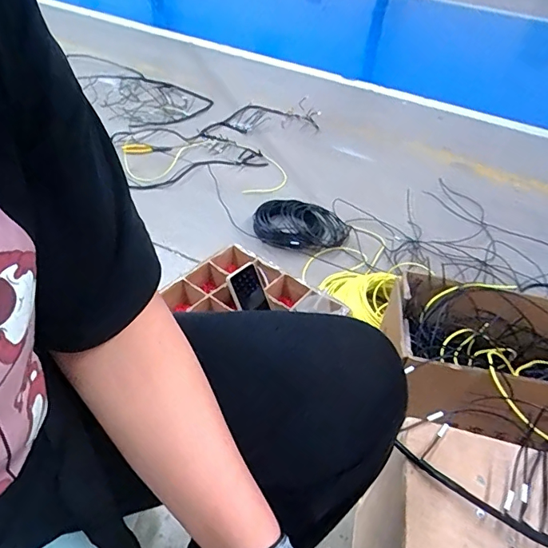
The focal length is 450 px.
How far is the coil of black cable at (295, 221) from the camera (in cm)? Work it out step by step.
Edge pixels: (253, 218), (349, 232)
Real size ≈ 27.8 cm
Size in pixels = √((349 - 253)² + (232 - 218)²) = 97 px
Depth = focal length × real size / size in pixels = 450 × 27.8 / 97 = 129.0 cm
